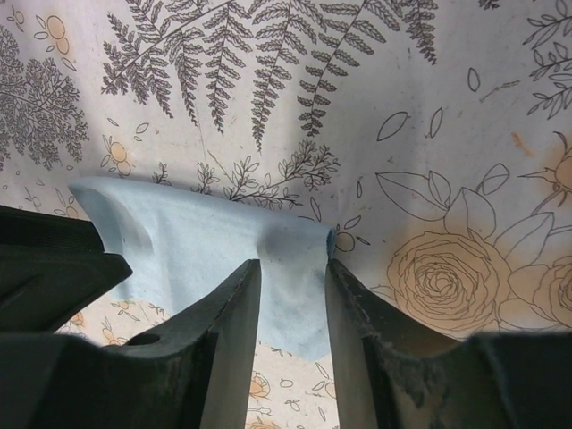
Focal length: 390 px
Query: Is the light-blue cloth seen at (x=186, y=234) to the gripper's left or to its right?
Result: left
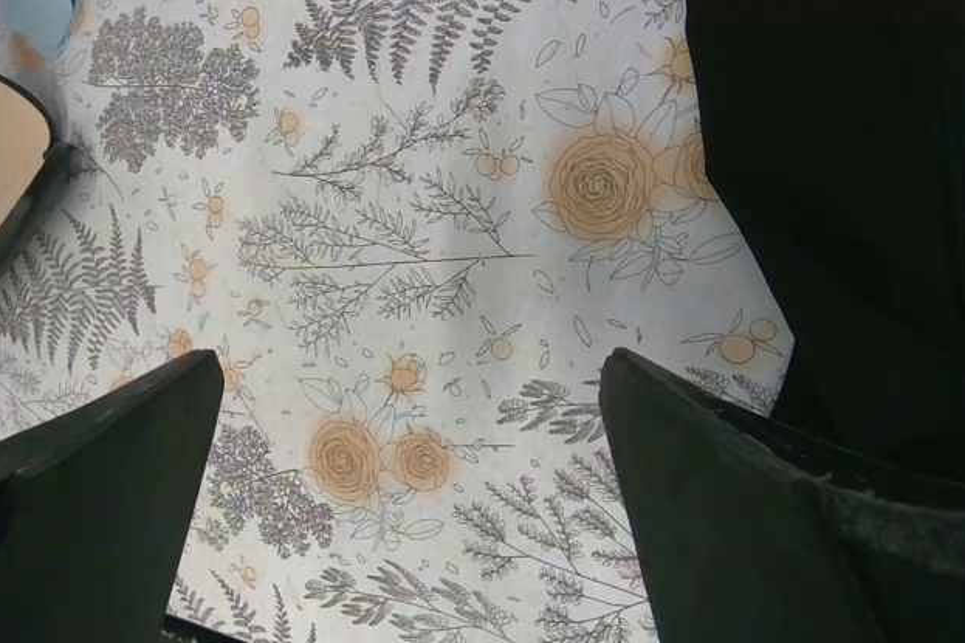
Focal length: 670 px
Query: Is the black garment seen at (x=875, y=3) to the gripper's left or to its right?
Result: right
